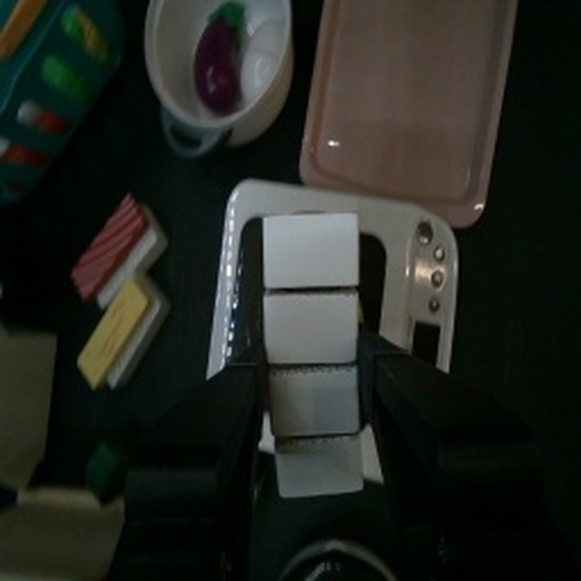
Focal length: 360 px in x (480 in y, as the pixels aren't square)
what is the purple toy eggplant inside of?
it's inside a white pot with a grayish handle.

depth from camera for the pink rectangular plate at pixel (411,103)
Roughly 31.5cm.

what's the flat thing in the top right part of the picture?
it's a pink rectangular tray with rounded corners.

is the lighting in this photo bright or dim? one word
dim

